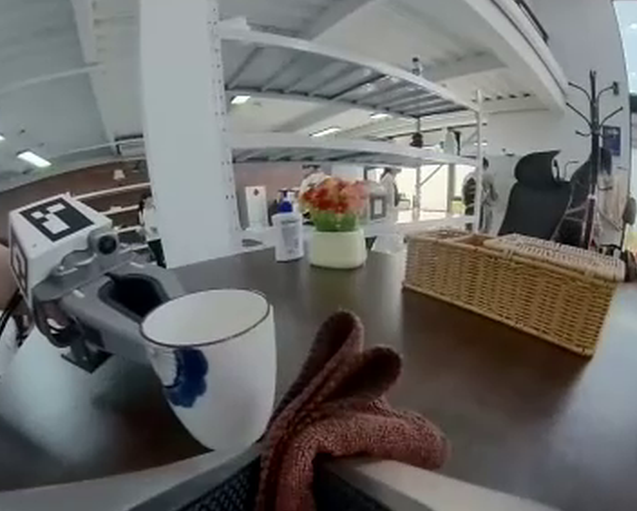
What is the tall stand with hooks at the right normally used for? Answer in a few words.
Hanging coats and hats.
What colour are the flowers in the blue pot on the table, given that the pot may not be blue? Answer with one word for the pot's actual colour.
Cream
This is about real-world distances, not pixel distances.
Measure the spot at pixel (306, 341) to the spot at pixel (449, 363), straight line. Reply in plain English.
Estimated: 15.8 centimetres.
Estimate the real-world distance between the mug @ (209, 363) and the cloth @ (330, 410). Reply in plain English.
Estimated: 6.4 centimetres.
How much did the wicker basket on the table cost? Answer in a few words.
Can't tell from the photo.
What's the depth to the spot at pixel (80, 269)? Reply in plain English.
17.8 centimetres, roughly.
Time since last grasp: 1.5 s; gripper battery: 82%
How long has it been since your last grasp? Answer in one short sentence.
It has been 1.5 s since my last grasp.
